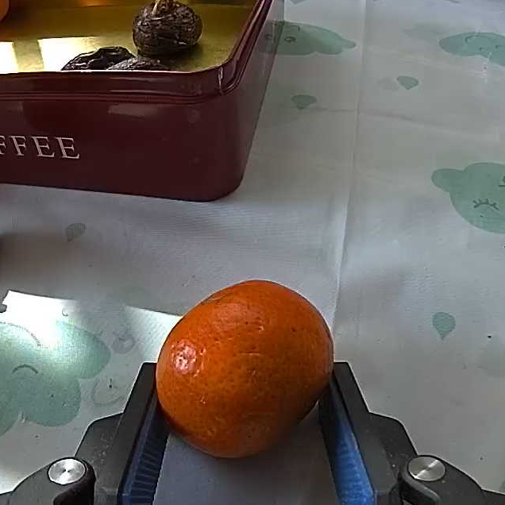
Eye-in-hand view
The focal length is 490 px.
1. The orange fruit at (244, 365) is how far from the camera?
3.7 in.
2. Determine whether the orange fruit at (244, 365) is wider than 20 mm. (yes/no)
Yes.
